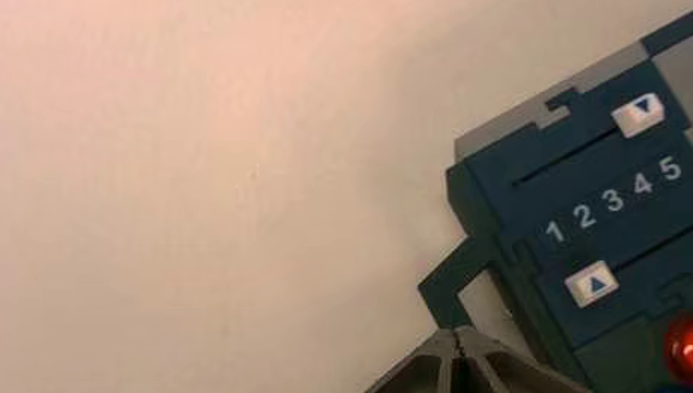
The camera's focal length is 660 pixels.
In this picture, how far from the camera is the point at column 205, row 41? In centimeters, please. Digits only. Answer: 43.6
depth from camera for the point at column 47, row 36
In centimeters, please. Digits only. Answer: 45.8
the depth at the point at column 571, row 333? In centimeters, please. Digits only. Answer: 27.9
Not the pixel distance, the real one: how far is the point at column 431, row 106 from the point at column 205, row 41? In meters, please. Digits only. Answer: 0.152
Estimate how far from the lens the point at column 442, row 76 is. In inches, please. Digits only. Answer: 15.9
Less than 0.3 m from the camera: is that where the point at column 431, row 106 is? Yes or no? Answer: no
